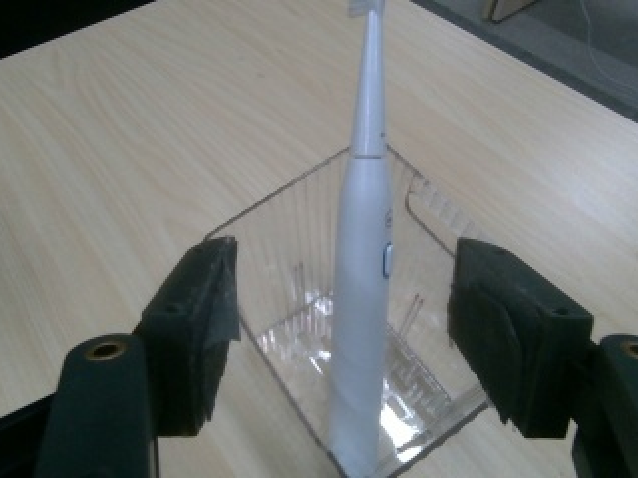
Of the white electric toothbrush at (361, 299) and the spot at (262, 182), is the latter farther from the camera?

Yep

